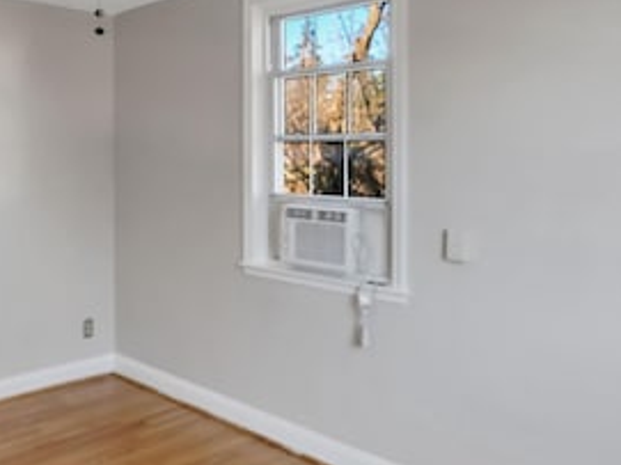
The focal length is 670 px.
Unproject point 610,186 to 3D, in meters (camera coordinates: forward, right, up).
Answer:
(2.71, 1.03, 0.18)

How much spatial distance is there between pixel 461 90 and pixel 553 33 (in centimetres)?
40

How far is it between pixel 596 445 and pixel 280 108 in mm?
2107

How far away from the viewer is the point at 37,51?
4.00 metres

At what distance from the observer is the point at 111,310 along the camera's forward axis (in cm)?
462

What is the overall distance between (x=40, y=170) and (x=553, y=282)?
2993mm

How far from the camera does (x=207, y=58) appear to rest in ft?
12.8

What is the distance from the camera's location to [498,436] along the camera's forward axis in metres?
3.02

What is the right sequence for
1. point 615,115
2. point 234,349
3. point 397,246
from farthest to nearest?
1. point 234,349
2. point 397,246
3. point 615,115

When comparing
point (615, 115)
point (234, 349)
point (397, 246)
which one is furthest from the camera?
point (234, 349)

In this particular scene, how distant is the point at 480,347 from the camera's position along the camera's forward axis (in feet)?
9.97

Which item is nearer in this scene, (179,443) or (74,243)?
(179,443)

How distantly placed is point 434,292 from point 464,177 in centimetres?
52

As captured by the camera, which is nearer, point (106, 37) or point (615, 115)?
point (615, 115)

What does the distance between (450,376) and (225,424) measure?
1.43 m

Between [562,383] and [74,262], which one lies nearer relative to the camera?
[562,383]

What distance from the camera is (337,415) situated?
11.5 feet

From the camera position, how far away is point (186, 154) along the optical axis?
407 centimetres

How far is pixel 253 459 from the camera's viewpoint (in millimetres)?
3525

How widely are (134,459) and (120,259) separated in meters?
1.59

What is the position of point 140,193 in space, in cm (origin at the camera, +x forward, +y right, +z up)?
(438, -115, 26)

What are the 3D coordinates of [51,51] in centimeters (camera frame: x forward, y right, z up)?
(408, -170, 119)

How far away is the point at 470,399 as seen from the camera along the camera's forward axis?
3076 mm
